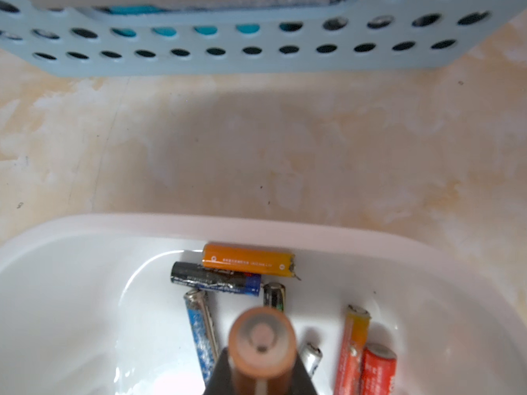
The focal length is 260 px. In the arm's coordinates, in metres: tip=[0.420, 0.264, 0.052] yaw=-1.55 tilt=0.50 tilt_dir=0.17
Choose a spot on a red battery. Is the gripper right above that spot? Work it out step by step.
Red battery: at (380, 359)
Where the gripper would land: (257, 366)
Offset right in the picture ≈ 0.053 m
Offset up in the picture ≈ -0.009 m, after correcting for the viewing angle (in raw pixels, the point is above the landing spot)
Picture right, in the arm's axes = (cos(yaw), sin(yaw)) = (cos(-1.55), sin(-1.55)) = (0.021, -1.000)
Picture up, in the arm's axes = (-sin(yaw), cos(yaw)) = (1.000, 0.021)
Move = offset right × picture right + offset up × picture up = 0.053 × (0.021, -1.000) + (-0.009) × (1.000, 0.021) = (-0.008, -0.053) m
Goal = tip + move = (0.420, 0.264) + (-0.008, -0.053) = (0.412, 0.211) m
Length of the move = √((-0.008)² + (-0.053)²) = 0.054 m
Lined up (within 0.02 m)? 0.054 ≥ 0.02, so no
